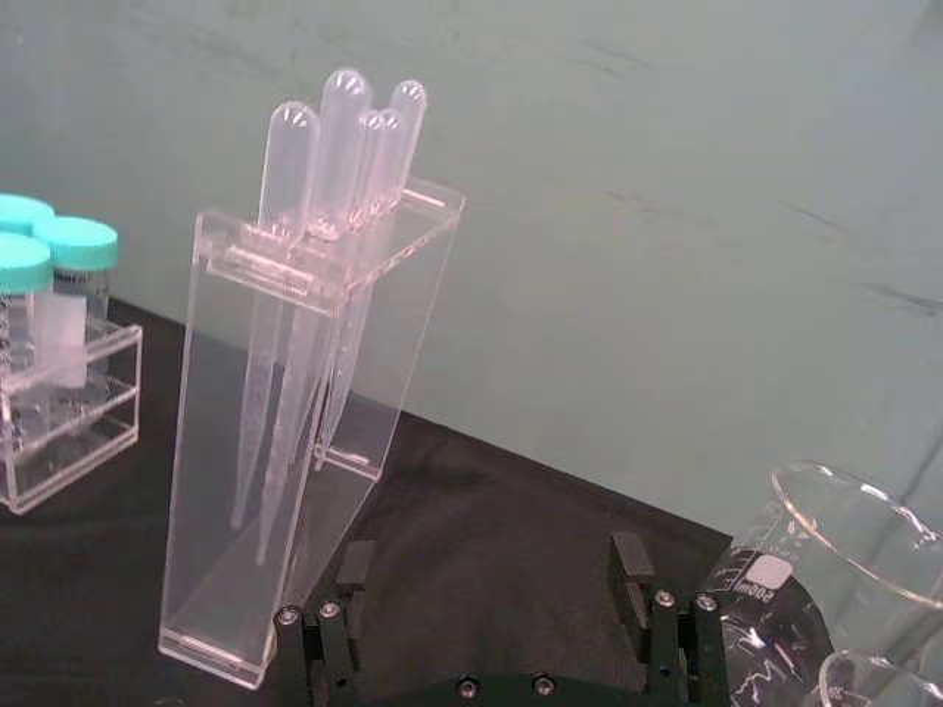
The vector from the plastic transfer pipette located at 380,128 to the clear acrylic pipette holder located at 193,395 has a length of 11 centimetres.
